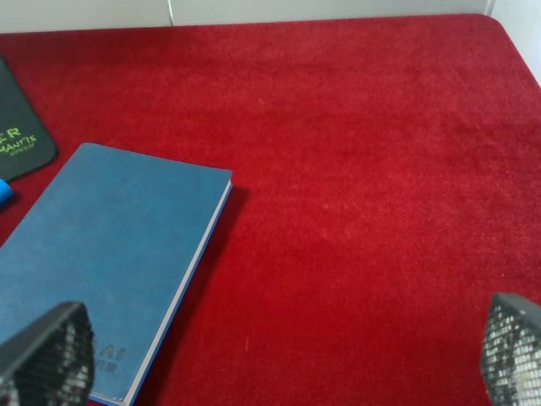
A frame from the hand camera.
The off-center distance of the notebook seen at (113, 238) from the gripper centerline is 12.4 cm left.
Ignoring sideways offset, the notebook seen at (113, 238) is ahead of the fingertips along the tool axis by 28.3 cm.
